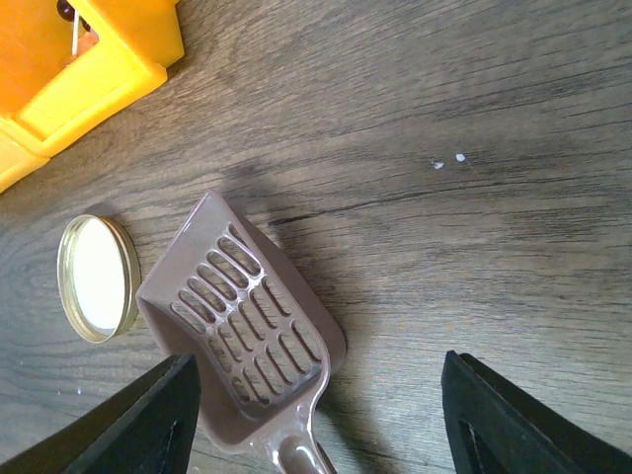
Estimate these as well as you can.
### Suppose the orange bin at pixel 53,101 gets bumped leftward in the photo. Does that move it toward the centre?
no

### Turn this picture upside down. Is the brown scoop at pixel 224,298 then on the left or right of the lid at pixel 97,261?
left

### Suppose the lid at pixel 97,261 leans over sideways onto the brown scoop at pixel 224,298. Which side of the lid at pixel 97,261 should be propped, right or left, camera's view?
right

